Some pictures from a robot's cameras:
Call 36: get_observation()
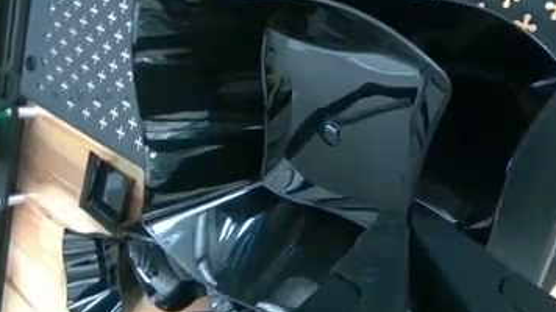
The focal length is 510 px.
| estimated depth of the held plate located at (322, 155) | 142 millimetres. |
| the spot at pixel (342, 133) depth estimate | 136 millimetres. |
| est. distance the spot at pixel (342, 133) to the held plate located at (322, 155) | 10 millimetres. |
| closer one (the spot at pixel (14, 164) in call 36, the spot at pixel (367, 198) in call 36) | The spot at pixel (367, 198) in call 36. |
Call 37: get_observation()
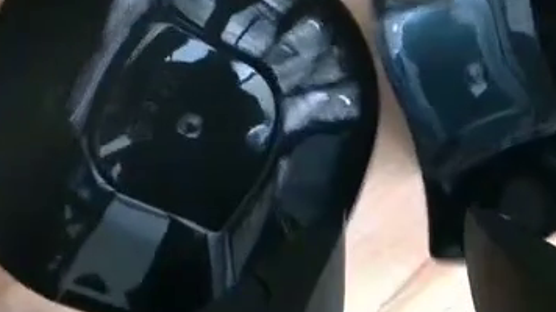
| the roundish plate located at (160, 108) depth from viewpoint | 115 millimetres. |
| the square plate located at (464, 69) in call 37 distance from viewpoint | 110 millimetres. |
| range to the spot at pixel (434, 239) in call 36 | 84 millimetres. |
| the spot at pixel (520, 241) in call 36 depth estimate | 154 millimetres. |
